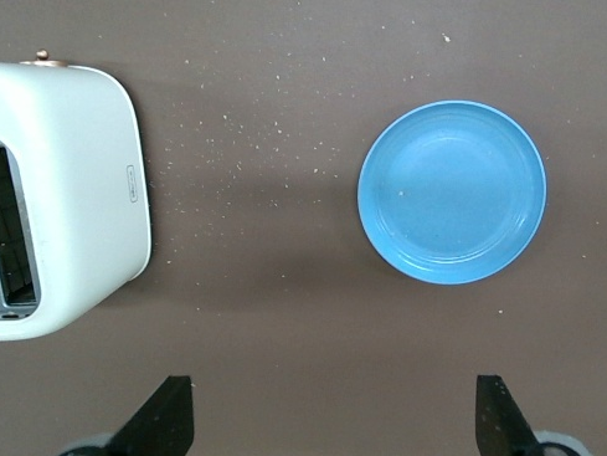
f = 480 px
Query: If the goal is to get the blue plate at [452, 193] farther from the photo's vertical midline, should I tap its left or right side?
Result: Left.
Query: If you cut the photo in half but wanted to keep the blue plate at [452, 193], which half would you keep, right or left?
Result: Right.
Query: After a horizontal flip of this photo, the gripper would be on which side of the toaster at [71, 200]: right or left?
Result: Left.
